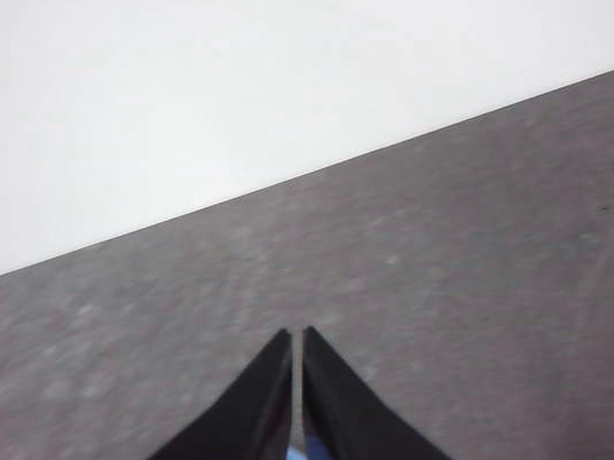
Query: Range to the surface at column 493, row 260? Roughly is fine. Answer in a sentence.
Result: I'd estimate 0.45 m.
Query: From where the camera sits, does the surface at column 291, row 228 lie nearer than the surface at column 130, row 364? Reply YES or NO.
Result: NO
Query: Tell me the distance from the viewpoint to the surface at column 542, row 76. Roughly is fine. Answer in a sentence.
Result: I'd estimate 0.66 m.
